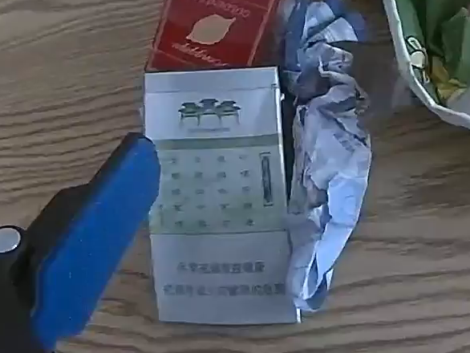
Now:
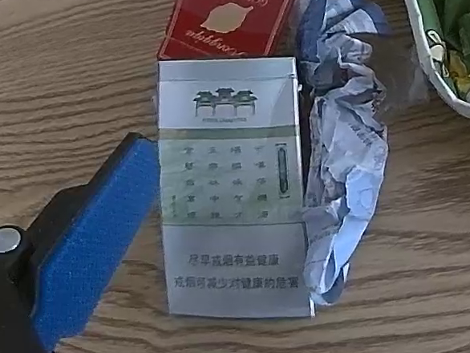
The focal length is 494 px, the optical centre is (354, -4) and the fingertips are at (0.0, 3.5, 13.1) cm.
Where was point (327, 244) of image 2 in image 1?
[310, 251]
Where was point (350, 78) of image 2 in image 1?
[331, 86]
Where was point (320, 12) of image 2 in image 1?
[301, 21]
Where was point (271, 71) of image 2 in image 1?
[254, 80]
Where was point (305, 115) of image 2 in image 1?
[288, 124]
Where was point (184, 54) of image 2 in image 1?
[170, 66]
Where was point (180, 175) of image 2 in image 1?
[167, 184]
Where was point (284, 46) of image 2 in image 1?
[267, 56]
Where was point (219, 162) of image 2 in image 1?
[204, 171]
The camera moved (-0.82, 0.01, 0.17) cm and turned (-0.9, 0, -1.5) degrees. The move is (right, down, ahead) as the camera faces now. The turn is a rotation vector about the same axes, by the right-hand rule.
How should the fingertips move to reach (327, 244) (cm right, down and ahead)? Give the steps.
In image 1: (310, 251)
Lens distortion: too large to triangulate
Estimated depth ~ 15.1 cm
Right of the camera ~ -0.9 cm
Down from the camera ~ 8.3 cm
From the fingertips = (right, down, depth) - fingertips = (-0.9, 8.3, 15.1) - (0.0, 3.5, 13.1) = (-0.9, 4.8, 2.0) cm
Between the fingers? no
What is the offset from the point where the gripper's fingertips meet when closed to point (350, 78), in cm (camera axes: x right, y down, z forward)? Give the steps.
In image 1: (331, 86)
Lens distortion: small
Without the rotation = (331, 86) rotated by (0.9, 0, 1.5) degrees = (329, 77)
Parallax in x = 329 - 350 = -21 px
Pixels from centre = 329 - 354 = -25 px
Depth = (focal length * move right - pixels from centre * move ahead) / parallax = (494 * (-0.82) - (-25) * 0.17) / (-21) = (-405.08 - (-4.25)) / (-21) = -400.83 / (-21) = 19.1 cm
Right of the camera = (x - centre x) * depth / focal length = (350 - 354) * 19.1 / 494 = -0.2 cm
Down from the camera = (y - centre y) * depth / focal length = (78 - (-4)) * 19.1 / 494 = 3.2 cm
From the fingertips = (right, down, depth) - fingertips = (-0.2, 3.2, 19.1) - (0.0, 3.5, 13.1) = (-0.2, -0.3, 6.0) cm
Between the fingers? no
